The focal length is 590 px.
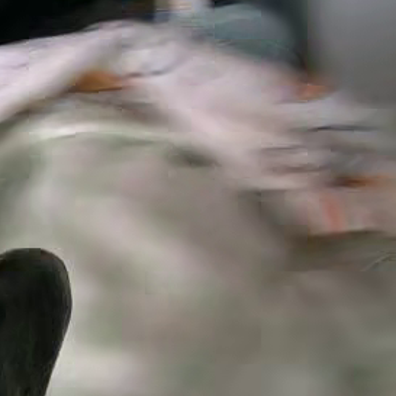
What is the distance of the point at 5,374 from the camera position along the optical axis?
3.06 inches

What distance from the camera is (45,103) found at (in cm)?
24.9

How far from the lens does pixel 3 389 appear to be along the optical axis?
0.077 metres

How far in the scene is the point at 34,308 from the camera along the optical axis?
90 millimetres

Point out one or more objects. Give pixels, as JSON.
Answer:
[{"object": "pale cloth", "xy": [231, 321]}]

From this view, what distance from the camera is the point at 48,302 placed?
0.321 feet

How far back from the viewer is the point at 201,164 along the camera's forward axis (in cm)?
21.1
